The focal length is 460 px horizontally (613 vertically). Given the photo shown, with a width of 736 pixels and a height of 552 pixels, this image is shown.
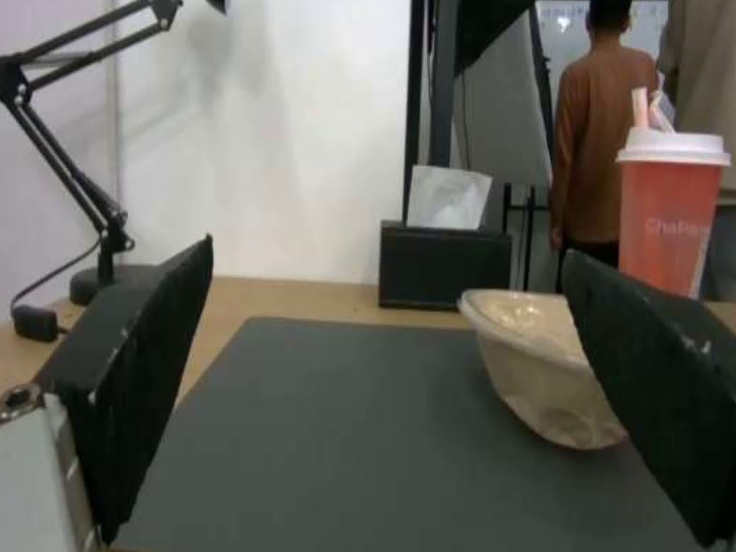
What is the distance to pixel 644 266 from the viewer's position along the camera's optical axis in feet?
1.406

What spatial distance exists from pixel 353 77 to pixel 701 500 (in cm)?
78.7

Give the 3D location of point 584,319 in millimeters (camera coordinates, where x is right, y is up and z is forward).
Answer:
(58, -9, 124)

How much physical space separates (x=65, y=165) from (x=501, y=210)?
2.328m

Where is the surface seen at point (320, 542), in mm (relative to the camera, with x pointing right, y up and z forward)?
(-27, -112, 252)

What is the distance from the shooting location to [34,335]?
1.640 feet

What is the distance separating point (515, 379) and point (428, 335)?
0.755 ft

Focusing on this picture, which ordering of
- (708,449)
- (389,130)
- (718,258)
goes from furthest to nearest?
(718,258) → (389,130) → (708,449)

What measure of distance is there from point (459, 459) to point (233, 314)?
0.393 metres

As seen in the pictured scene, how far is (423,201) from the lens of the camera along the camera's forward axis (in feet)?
2.345

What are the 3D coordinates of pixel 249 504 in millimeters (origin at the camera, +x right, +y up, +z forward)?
(-73, -106, 276)

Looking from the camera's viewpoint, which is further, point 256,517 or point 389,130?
point 389,130

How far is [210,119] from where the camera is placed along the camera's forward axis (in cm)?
81.6

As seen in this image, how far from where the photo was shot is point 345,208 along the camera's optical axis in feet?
2.723

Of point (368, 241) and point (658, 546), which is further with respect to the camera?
point (368, 241)

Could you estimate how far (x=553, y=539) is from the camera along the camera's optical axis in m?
0.265

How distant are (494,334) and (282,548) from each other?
0.190m

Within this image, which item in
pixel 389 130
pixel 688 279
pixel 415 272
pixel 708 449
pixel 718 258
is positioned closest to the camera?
pixel 708 449

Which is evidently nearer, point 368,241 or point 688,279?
point 688,279

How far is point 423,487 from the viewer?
0.302 m

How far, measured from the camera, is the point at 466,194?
2.364 ft

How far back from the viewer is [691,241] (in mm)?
410

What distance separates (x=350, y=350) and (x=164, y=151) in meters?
0.525
